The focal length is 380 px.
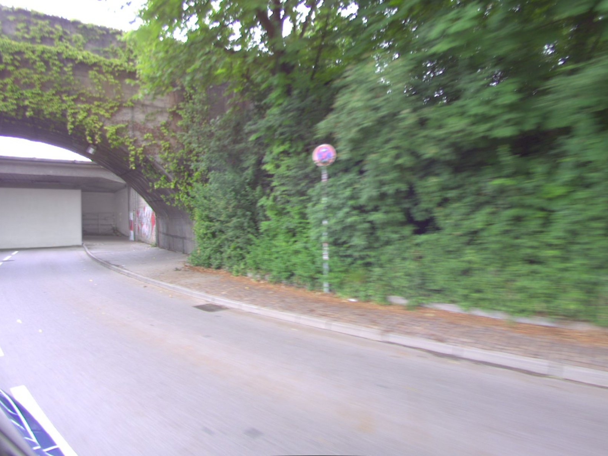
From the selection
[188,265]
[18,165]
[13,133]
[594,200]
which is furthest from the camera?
[18,165]

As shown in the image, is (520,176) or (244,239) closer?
(520,176)

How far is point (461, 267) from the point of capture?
5.66 metres

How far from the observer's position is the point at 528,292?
5.11m

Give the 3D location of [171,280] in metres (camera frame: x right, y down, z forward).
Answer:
(-3.70, 1.42, 10.81)

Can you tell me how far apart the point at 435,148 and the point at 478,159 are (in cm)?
77

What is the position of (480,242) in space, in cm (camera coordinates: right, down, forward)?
(287, 23, 606)

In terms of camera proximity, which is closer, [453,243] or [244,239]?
[453,243]

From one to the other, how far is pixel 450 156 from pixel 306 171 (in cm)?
339

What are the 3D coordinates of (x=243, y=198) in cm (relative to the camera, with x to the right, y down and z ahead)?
(-171, -80, 1081)

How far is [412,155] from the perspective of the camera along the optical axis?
5847 millimetres

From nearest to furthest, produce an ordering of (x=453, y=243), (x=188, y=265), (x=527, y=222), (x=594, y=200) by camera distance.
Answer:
(x=594, y=200) → (x=527, y=222) → (x=453, y=243) → (x=188, y=265)

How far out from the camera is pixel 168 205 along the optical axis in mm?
18182

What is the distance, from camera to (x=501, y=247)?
5.33 m

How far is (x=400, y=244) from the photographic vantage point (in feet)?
21.7

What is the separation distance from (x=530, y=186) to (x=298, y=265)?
5034 millimetres

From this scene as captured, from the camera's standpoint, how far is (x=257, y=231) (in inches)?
430

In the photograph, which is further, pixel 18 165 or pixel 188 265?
pixel 18 165

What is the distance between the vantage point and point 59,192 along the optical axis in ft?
122

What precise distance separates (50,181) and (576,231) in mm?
33435

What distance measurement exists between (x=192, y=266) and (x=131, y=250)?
12043mm

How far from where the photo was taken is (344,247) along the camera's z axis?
7.86m

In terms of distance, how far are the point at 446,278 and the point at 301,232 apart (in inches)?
151
